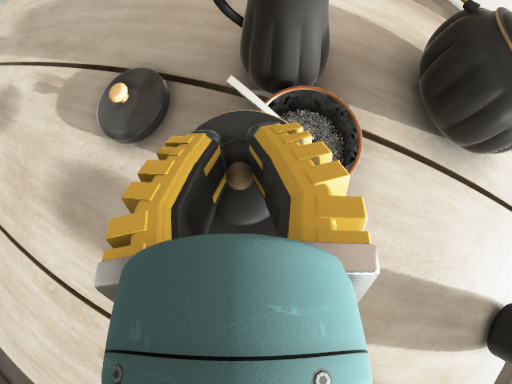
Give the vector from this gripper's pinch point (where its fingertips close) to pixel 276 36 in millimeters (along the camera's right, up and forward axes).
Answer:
(24, 98, 34)

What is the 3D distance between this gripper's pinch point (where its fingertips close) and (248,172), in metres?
0.007

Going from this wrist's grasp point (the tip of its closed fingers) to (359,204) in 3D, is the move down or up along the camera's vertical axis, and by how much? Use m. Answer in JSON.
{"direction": "down", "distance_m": 0.016}

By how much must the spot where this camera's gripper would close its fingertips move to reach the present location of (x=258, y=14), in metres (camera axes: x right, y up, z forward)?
(0.011, 0.109, 0.022)

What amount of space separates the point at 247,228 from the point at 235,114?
69 mm

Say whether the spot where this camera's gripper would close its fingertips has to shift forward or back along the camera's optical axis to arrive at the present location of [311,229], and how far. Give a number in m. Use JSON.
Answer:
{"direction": "back", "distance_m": 0.050}

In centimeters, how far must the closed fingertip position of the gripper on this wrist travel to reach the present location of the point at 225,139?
3.5

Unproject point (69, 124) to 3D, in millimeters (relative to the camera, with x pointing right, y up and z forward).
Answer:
(-248, 90, 254)

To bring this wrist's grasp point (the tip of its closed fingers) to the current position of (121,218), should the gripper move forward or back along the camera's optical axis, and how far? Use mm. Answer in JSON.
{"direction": "back", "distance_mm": 42}

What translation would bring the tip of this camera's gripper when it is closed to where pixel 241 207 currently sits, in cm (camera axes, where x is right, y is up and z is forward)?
(0.1, -2.1, 1.7)

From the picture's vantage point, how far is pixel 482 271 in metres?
0.207

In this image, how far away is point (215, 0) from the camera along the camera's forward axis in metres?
0.160

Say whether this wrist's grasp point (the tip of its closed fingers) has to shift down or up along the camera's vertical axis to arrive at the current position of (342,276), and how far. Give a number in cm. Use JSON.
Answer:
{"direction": "down", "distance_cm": 3.2}

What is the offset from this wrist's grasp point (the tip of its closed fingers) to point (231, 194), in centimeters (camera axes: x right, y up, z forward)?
(-0.4, -1.4, 1.7)

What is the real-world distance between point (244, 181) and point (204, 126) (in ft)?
0.168

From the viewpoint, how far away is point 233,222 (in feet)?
0.451

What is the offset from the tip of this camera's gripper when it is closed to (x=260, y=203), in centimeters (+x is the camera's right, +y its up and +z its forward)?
(1.2, -1.9, 1.7)

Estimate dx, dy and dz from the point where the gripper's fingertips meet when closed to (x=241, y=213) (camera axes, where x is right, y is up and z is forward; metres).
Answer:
(0.001, -0.024, 0.017)

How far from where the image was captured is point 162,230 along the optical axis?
72 millimetres
